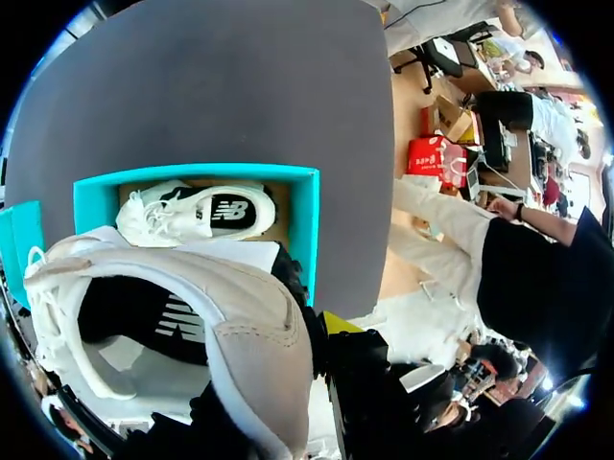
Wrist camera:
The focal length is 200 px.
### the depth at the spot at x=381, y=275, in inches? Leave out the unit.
18.7

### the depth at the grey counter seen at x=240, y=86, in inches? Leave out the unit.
11.7

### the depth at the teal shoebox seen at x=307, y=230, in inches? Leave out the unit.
10.6

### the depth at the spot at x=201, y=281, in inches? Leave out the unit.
2.6

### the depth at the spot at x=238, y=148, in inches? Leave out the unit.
12.9

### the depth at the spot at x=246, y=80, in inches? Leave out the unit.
11.6

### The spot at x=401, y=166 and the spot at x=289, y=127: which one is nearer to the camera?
spot at x=289, y=127

